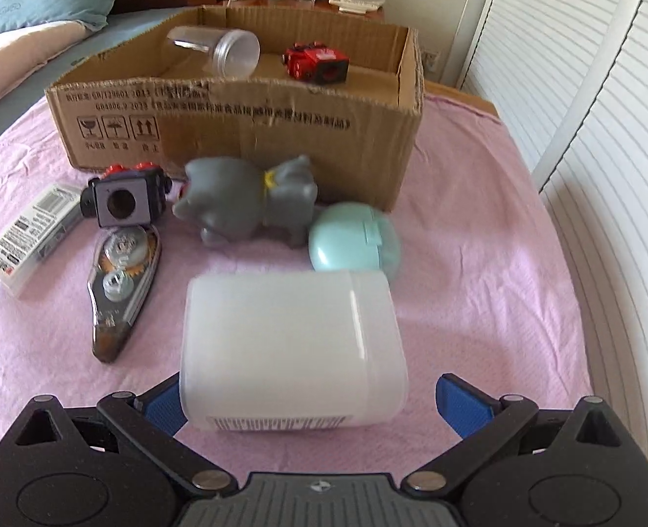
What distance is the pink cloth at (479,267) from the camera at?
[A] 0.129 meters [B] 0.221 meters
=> B
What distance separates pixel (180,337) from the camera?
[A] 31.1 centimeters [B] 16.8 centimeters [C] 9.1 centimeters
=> B
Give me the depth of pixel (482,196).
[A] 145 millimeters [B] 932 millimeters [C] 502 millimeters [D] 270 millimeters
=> D
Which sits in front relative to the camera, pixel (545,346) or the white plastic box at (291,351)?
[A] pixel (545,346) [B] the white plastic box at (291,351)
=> B
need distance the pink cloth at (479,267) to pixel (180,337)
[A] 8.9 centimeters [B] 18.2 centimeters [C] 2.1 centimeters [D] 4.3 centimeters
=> B
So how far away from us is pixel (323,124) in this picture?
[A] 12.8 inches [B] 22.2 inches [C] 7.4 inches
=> C
